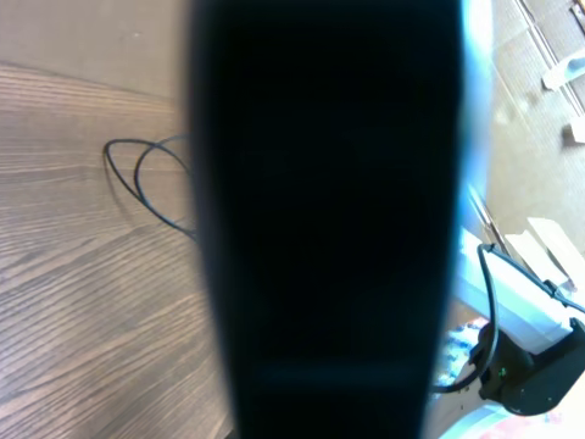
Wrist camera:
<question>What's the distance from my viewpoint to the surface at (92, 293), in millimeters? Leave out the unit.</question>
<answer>476</answer>
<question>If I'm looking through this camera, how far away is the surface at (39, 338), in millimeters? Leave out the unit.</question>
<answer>405</answer>
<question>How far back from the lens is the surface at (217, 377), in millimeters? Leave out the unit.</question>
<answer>565</answer>
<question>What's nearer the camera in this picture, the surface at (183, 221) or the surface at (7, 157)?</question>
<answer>surface at (7, 157)</answer>
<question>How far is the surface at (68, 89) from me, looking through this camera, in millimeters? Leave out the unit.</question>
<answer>615</answer>
